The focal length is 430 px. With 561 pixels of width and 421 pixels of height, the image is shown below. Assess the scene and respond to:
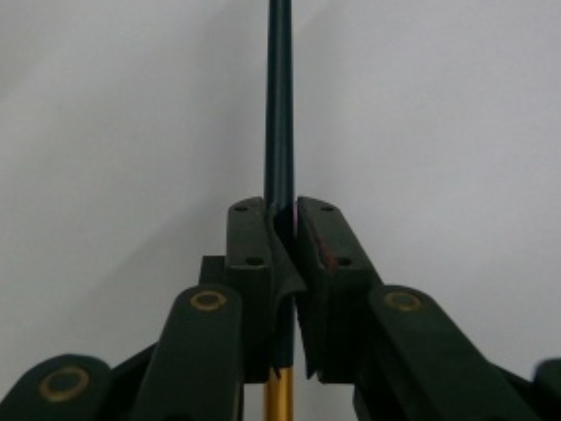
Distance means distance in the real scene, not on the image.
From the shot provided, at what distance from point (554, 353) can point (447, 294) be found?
36 mm

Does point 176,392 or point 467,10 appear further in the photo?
point 467,10

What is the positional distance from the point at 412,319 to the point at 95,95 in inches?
4.65

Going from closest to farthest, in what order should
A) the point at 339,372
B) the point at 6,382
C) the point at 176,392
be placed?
1. the point at 176,392
2. the point at 339,372
3. the point at 6,382

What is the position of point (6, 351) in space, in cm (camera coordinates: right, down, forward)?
(-8.7, 4.5, 12.6)

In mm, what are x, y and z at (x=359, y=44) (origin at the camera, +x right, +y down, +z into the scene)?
(25, -53, 140)

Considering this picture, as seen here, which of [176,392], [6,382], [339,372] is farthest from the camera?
[6,382]

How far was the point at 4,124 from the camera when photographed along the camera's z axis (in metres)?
0.131

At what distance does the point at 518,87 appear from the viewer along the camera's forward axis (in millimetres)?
143

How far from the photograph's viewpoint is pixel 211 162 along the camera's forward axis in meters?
0.135

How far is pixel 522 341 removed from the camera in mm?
137

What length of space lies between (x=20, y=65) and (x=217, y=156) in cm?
7.2

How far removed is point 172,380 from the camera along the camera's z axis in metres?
0.052

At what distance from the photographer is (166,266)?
13.2 cm

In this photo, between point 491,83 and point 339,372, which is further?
point 491,83

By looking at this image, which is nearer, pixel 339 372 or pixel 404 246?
pixel 339 372

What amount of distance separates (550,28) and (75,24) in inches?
6.04

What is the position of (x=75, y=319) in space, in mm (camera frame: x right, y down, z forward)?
(-65, 34, 129)

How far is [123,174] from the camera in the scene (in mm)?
133

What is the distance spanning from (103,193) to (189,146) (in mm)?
32

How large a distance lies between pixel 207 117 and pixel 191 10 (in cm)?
3.6

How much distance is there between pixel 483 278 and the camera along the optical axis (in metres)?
0.138

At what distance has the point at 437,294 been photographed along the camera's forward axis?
13.7 centimetres
